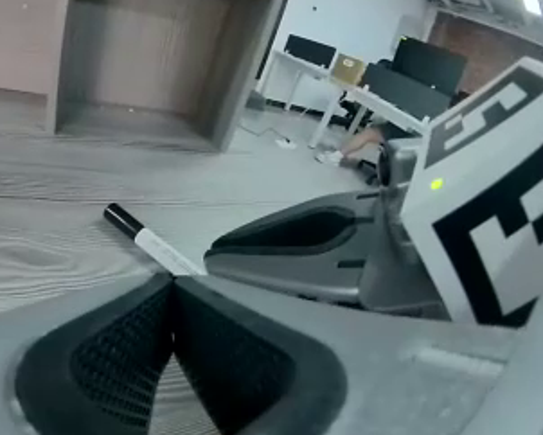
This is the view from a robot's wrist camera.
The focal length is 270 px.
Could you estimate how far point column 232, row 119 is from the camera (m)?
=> 0.383 m.
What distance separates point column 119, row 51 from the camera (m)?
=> 0.312 m.
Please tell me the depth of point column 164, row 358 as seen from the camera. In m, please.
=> 0.107 m.
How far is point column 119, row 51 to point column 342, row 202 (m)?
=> 0.383 m.
